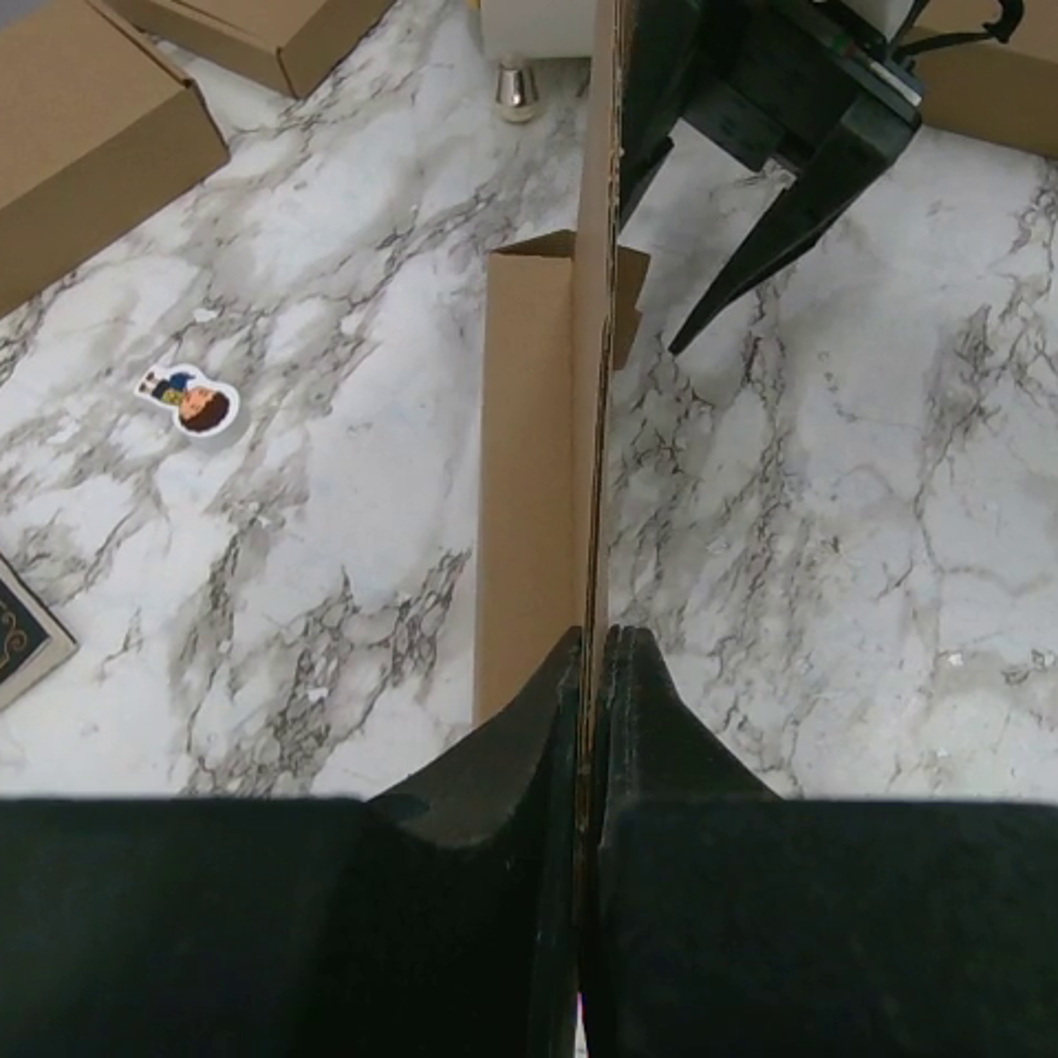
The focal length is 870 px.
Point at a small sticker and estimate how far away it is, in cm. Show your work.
Pixel: (206, 406)
Edges: (174, 421), (205, 375)
Size in pixels = sqrt((205 - 174)^2 + (421 - 375)^2) = 55 px
Real size: about 2.6 cm
Depth = focal length * real size / size in pixels = 870 * 2.6 / 55 = 41.1 cm
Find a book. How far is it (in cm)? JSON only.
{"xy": [1, 640], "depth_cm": 35.6}
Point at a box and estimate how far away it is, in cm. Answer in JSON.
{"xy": [69, 133], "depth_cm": 40.3}
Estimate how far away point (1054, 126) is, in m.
0.487
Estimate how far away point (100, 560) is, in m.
0.389
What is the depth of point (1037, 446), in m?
0.445
